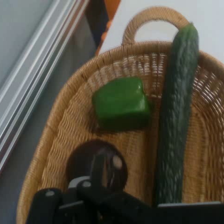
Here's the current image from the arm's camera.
The distance of the pepper located at (122, 104) from the basket located at (73, 89) is about 8.2 cm.
Looking at the cucumber located at (177, 117) and the basket located at (73, 89), the one further back is the basket.
In reality, the pepper located at (122, 104) is 7.8 cm wide.
Looking through the camera, the pepper located at (122, 104) is about 39.5 cm away.
From the lens, the onion located at (82, 161) is about 35.3 cm away.
